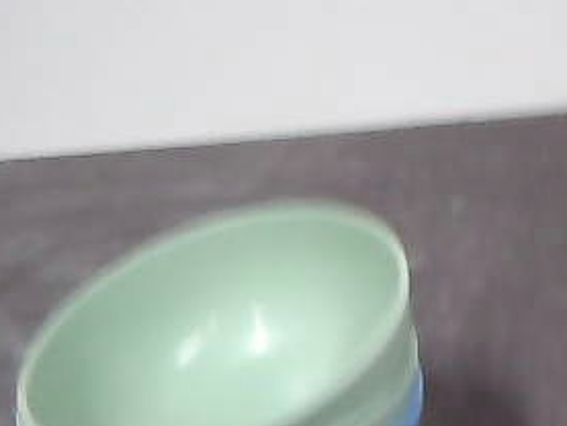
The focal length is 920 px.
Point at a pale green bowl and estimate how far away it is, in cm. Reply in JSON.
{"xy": [252, 330], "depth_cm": 36.6}
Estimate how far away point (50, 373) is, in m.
0.320
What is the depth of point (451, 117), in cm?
74.6
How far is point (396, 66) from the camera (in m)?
0.732
